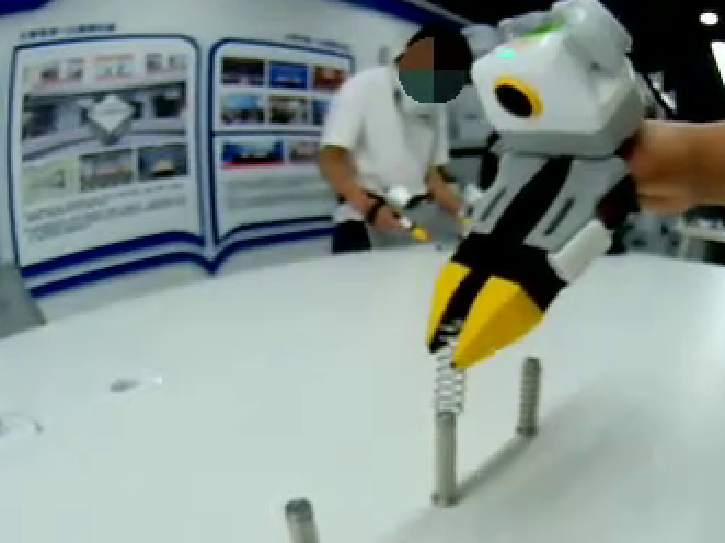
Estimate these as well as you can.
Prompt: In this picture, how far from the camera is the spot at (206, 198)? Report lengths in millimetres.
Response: About 2263 mm

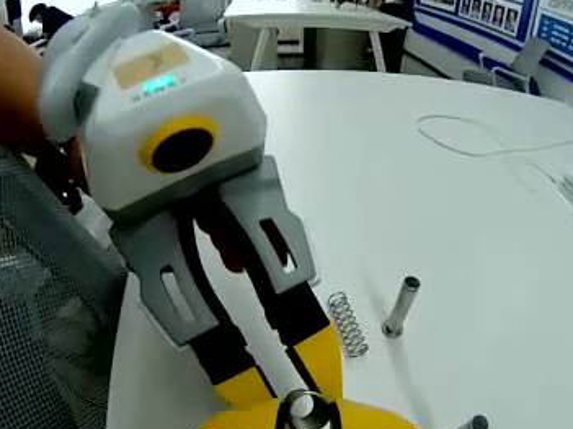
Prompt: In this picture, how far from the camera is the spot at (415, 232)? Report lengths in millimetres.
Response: About 334 mm

